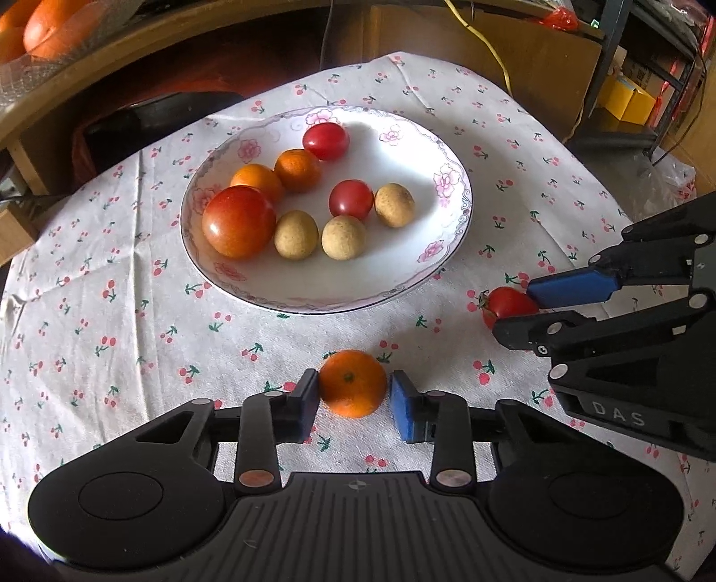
The actual distance between the point at <456, 131> and the point at <106, 378> is close to 0.344 meters.
The actual distance between the point at <97, 148> and the point at <624, 281> is close to 0.485 meters.
The actual distance between the point at <412, 412> and the point at <179, 65> is close to 0.434 meters.
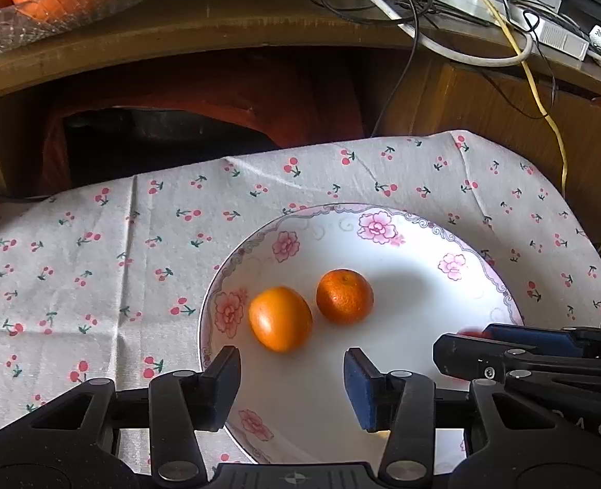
The actual distance between the point at <182, 26> and the point at <475, 413> is close to 0.259 meters.
The actual distance between the point at <461, 346> and the point at <377, 92> is close to 0.386 meters.
The actual distance between the point at <252, 143> and the point at <322, 329> is close to 0.218 meters.
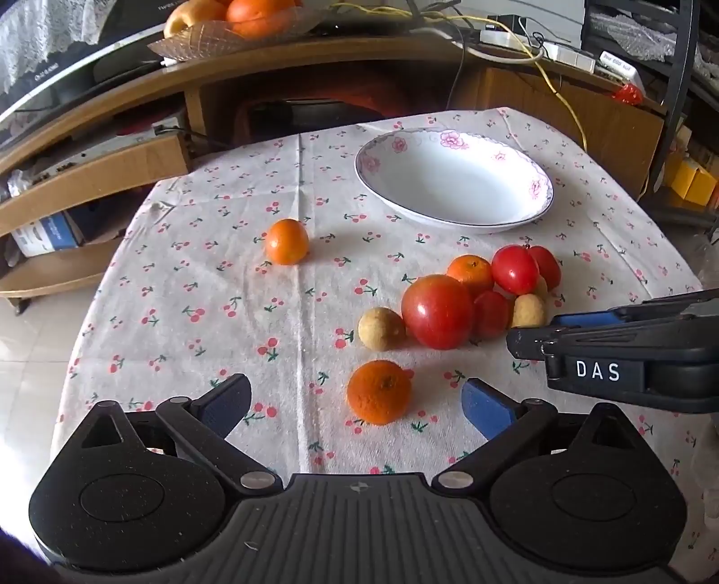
The actual distance between the point at <500, 46> and the point at <280, 442> is close to 0.708 meters.
The actual distance between the point at <379, 68> and the point at <126, 210> is close to 0.555 meters.
The actual distance between the point at <133, 112> and the point at <324, 75> is close to 0.320 meters.
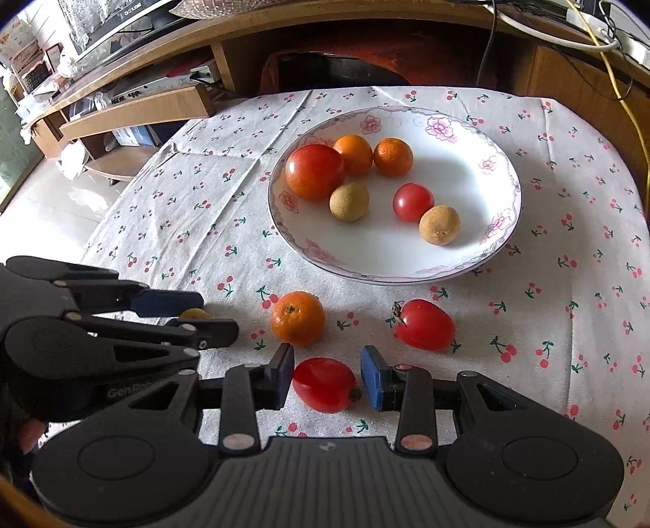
The actual distance between the point at <170, 93> and the point at <510, 511> is close to 0.519 meters.
The actual distance between the point at <229, 227> and the point at <539, 271> is close to 0.247 meters.
The actual distance between the point at <295, 434> and the point at <176, 360> is close to 0.087 meters.
